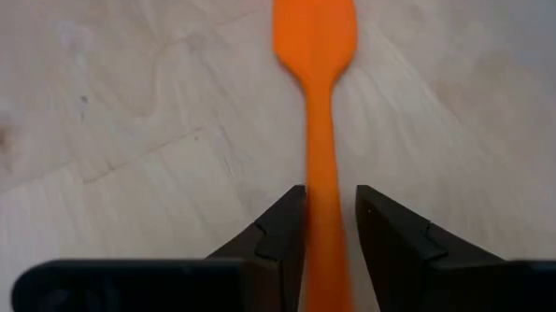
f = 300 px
The forward offset of the orange-red utensil from the gripper's fingertips along the gripper's axis is 6.2 centimeters.
The TCP must translate sideways to align with the orange-red utensil, by 0.4 centimeters to the left.
The vertical component of the orange-red utensil's offset from the gripper axis, in the wrist image, is 6.6 centimeters up.
